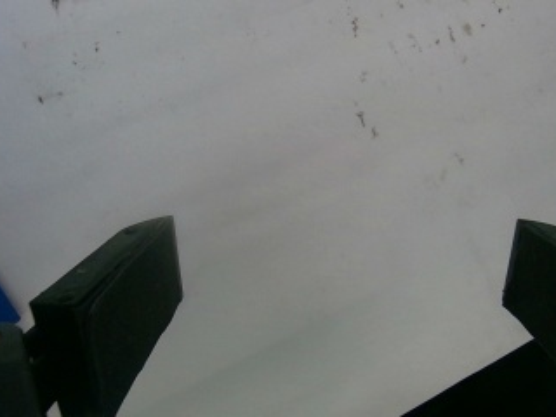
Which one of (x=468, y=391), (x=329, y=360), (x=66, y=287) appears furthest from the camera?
(x=468, y=391)

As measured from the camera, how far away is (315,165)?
7.38 inches

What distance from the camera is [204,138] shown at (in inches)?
7.00

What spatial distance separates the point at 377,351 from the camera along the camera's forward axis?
0.671 ft

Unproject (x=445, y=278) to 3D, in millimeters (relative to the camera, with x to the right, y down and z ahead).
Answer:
(95, 40, 206)

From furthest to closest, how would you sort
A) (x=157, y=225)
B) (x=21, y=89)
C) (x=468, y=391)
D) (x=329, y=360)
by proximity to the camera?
(x=468, y=391)
(x=329, y=360)
(x=21, y=89)
(x=157, y=225)

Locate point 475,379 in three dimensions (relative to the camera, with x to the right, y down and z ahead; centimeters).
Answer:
(12.3, 10.7, 22.5)

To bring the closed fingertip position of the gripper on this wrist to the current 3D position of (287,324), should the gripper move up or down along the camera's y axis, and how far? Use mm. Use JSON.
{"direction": "down", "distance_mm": 52}

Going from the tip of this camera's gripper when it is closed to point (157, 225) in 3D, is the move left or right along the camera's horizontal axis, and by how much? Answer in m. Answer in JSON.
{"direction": "left", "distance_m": 0.047}

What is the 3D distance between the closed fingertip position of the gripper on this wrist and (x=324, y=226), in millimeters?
80

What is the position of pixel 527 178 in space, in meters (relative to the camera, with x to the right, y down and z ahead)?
(0.144, -0.018, 0.208)

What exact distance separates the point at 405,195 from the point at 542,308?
123 mm

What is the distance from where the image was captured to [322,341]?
199mm

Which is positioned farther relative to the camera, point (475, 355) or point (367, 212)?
point (475, 355)

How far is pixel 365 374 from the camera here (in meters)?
0.205

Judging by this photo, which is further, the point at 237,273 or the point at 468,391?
the point at 468,391

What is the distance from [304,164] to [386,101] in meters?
0.054

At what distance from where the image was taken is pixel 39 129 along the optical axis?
0.167m

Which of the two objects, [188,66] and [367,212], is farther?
[367,212]

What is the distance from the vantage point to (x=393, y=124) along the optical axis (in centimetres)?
19.2

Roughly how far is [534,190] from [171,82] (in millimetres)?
206

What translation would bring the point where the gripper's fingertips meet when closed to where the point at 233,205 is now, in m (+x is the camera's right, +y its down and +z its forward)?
(-0.039, -0.009, 0.071)

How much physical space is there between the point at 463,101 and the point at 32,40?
20.5 cm

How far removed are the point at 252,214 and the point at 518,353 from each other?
191 millimetres

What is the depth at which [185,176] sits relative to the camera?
0.178 meters

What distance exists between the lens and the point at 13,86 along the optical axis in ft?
0.537

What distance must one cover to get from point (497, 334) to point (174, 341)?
18.4 cm
